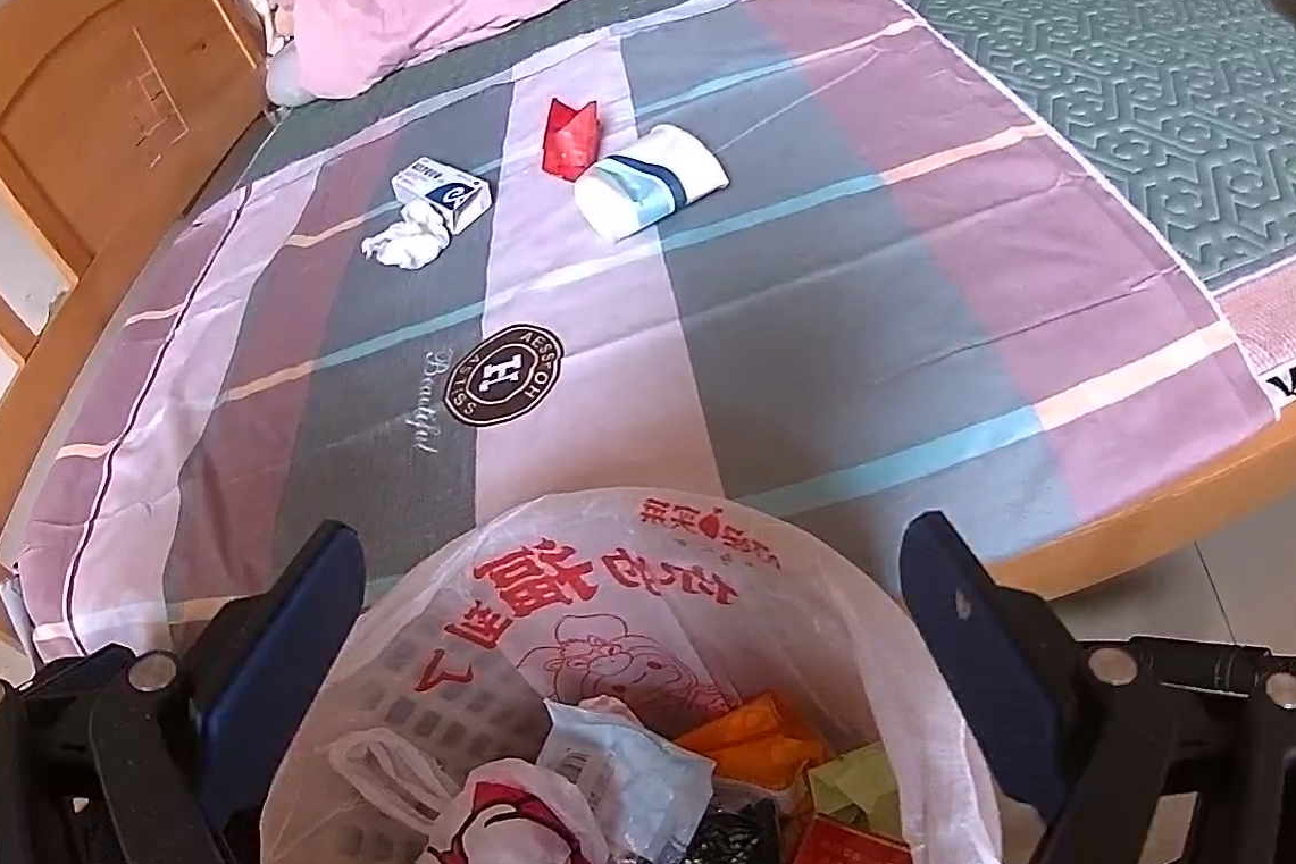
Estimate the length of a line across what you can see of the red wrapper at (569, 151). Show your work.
Physical span ≈ 5.9 cm
Edges: (567, 180), (573, 109)
Span in pixels = sqrt((573 - 567)^2 + (180 - 109)^2) = 71 px
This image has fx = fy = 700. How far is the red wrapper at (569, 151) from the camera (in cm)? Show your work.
Distance = focal length * physical span / span in pixels = 700 * 5.9 / 71 = 58.2 cm
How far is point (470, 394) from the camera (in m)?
0.426
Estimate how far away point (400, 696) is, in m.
0.277
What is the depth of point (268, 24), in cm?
112.9
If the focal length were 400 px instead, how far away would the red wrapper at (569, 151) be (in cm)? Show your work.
Distance = focal length * physical span / span in pixels = 400 * 5.9 / 71 = 33.2 cm
